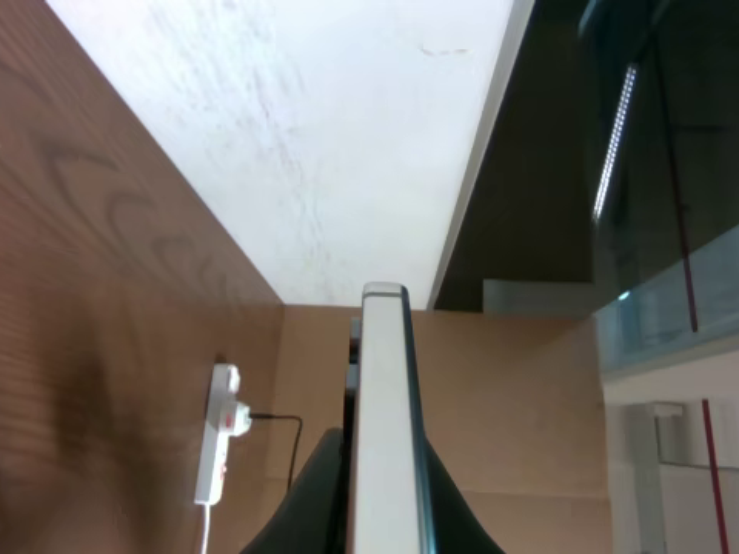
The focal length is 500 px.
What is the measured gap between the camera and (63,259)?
420mm

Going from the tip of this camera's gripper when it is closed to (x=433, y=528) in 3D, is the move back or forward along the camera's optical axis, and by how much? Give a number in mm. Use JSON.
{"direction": "back", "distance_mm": 36}

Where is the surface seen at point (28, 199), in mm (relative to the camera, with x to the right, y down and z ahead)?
(-256, -58, 377)

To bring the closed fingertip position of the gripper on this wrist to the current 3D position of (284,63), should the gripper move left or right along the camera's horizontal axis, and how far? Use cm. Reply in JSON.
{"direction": "left", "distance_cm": 7.4}

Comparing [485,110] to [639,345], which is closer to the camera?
[485,110]

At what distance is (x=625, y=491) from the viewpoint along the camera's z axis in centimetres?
318.1

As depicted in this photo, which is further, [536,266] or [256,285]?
[536,266]

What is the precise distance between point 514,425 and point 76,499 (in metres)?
0.912

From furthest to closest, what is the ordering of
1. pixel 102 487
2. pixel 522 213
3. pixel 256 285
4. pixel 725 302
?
pixel 725 302 → pixel 256 285 → pixel 522 213 → pixel 102 487

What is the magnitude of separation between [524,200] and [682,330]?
2.752 meters

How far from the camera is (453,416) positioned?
114.9cm

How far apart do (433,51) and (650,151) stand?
1.438ft

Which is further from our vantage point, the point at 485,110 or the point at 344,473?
the point at 485,110

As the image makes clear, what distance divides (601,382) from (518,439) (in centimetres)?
23.3

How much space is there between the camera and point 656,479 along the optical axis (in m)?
2.939

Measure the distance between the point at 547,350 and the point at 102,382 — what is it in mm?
968

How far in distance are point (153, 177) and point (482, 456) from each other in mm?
904

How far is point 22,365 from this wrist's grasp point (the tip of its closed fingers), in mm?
387

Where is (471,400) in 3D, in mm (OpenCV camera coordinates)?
(238, 287, 1155)

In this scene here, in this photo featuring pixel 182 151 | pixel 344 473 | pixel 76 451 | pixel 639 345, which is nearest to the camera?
pixel 344 473

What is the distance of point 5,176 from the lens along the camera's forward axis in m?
0.354

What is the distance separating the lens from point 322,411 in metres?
1.174

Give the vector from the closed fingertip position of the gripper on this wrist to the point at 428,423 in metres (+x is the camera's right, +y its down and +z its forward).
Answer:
(0.136, 0.305, 1.055)

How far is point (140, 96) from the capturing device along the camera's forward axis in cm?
48.9

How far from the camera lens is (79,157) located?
1.423 ft

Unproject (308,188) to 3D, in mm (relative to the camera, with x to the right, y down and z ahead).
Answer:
(-79, -116, 658)

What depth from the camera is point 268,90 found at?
46.9 centimetres
